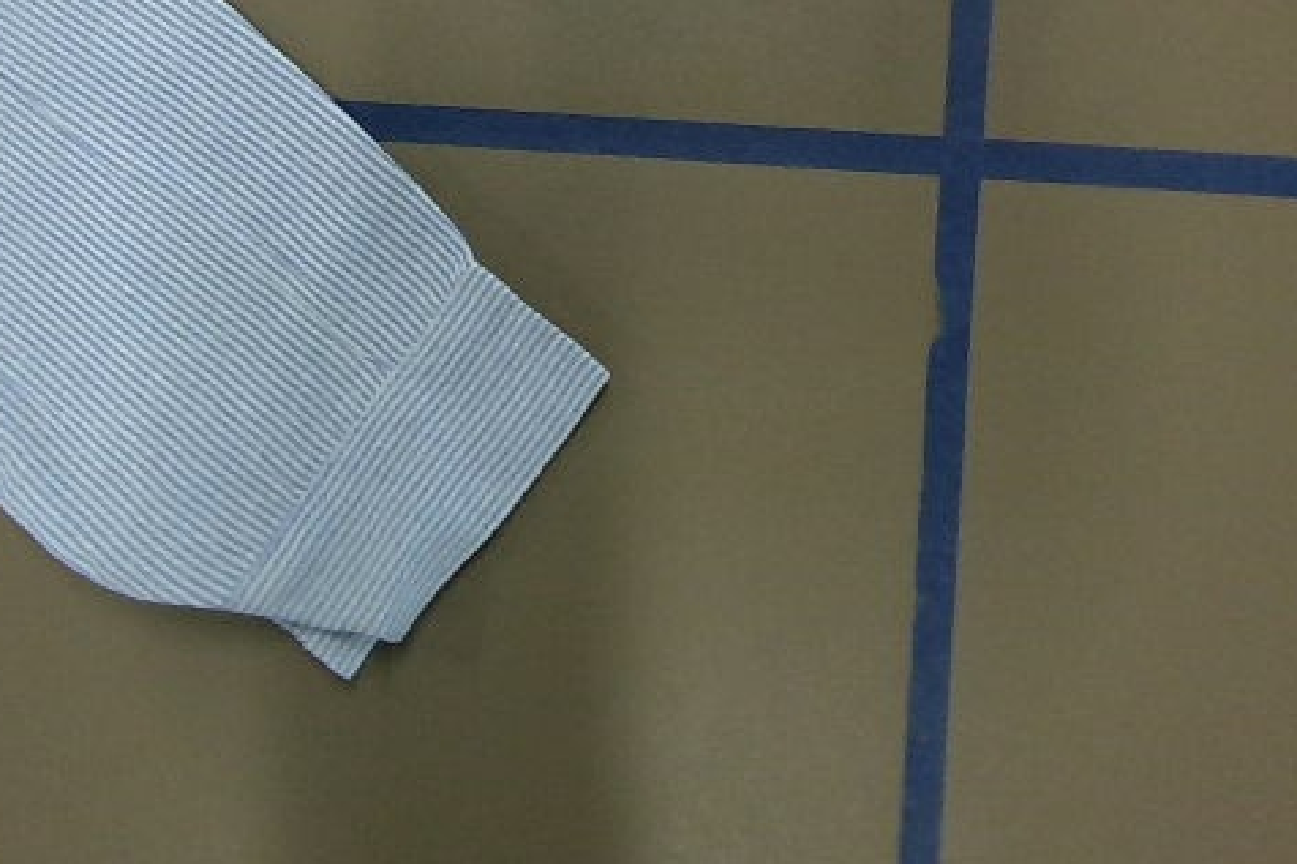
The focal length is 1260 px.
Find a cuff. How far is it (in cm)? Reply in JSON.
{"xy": [494, 391], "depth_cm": 31.7}
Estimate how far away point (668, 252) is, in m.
0.317
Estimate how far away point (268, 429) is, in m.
0.320
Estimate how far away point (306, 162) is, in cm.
32.2
